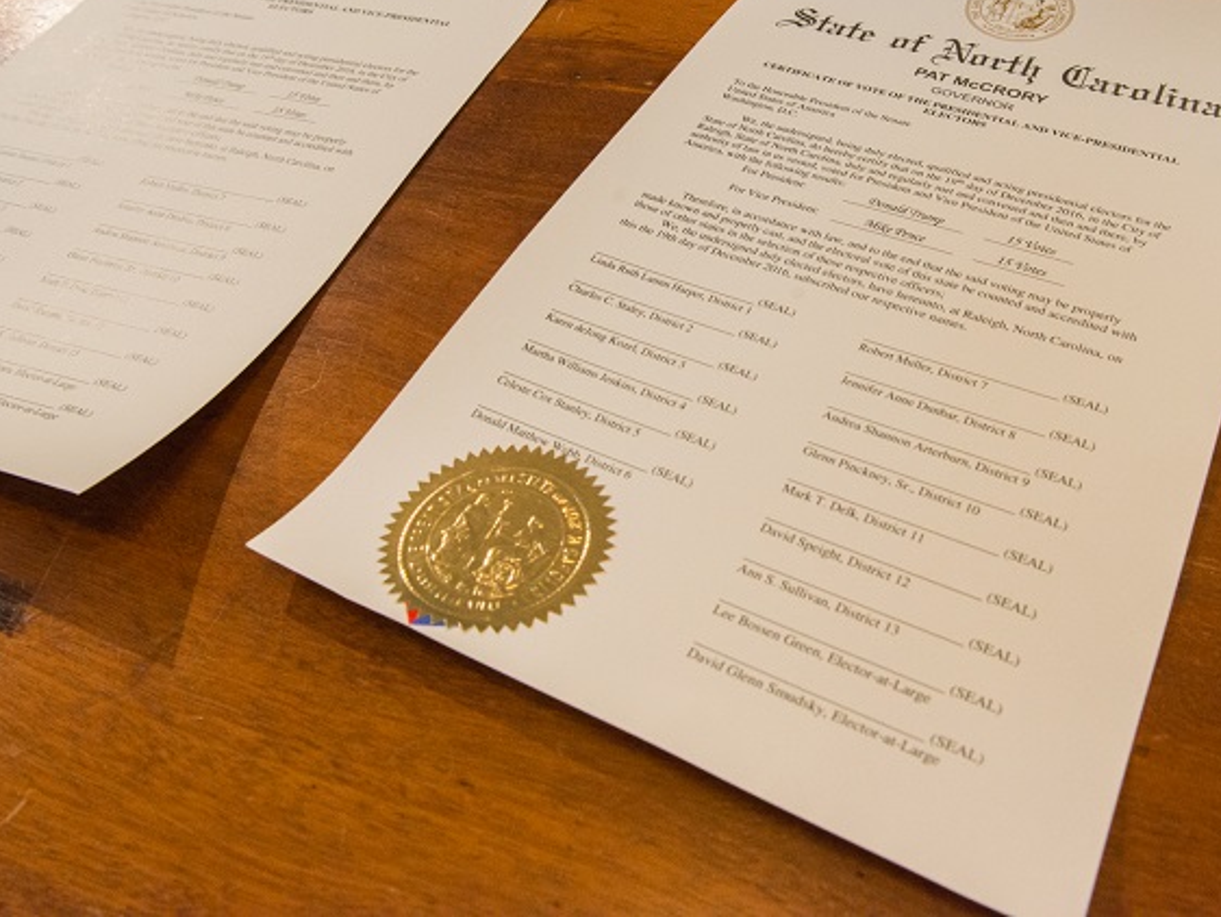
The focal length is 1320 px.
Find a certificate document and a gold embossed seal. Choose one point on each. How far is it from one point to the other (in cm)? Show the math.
Certificate document: at (863, 396), depth ~ 34.6 cm
Gold embossed seal: at (498, 539), depth ~ 33.5 cm
Offset in the image plane ~ 10.1 cm
Depth offset = 34.6 - 33.5 = 1.1 cm
Distance = sqrt(offset in the image plane**2 + depth offset**2) = sqrt(10.1**2 + 1.1**2) = 10.2 cm
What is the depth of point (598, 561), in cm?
32.6
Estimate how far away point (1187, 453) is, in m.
0.331
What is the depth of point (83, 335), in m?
0.387
